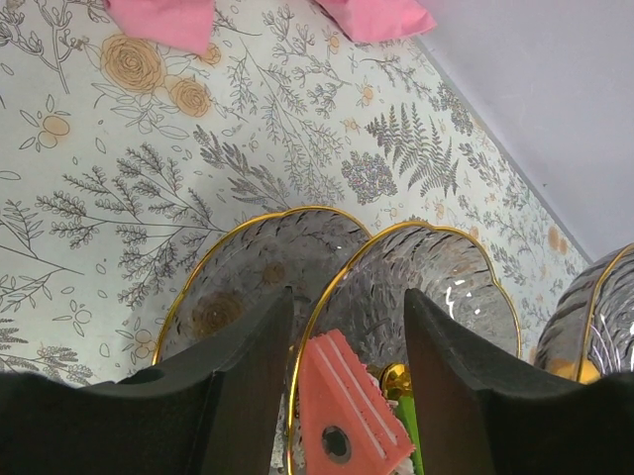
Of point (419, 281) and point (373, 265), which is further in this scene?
point (419, 281)

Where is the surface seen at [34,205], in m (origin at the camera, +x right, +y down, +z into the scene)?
(-0.158, -0.018, 0.254)

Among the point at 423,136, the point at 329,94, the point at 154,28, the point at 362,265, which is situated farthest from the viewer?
the point at 423,136

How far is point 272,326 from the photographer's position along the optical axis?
0.371 feet

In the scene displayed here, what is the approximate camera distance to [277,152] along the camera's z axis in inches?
13.93

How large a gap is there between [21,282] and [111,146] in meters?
0.09

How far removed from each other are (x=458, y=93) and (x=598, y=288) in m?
0.45

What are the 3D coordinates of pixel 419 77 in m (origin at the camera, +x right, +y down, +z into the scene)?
(0.118, -0.183, 0.479)

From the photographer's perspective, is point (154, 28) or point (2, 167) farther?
point (154, 28)

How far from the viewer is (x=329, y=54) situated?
39.7 centimetres

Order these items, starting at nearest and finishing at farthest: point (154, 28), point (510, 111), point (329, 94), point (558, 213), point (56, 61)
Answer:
point (56, 61) < point (154, 28) < point (329, 94) < point (510, 111) < point (558, 213)

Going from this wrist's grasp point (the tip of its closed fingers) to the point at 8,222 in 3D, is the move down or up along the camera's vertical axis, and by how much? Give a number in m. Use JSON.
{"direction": "up", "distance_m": 0.029}

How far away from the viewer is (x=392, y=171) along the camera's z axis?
0.44m

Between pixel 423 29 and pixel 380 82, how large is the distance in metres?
0.09

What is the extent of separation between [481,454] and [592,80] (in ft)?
1.75

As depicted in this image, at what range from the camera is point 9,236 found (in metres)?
0.25

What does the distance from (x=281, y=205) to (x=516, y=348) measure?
0.683ft

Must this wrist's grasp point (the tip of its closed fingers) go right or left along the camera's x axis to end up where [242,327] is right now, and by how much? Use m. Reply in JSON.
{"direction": "left", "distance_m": 0.030}

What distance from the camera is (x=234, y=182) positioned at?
1.079ft

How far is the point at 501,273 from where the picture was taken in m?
0.56

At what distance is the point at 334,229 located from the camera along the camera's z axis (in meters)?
0.36

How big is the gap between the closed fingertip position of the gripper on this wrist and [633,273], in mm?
121

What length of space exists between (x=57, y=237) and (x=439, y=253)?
22.5 cm

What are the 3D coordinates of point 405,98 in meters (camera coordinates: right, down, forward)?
(0.097, -0.152, 0.459)

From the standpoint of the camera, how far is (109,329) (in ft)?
0.89

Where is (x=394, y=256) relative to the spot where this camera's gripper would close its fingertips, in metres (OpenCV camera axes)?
(0.032, -0.010, 0.084)

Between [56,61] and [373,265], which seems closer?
[373,265]
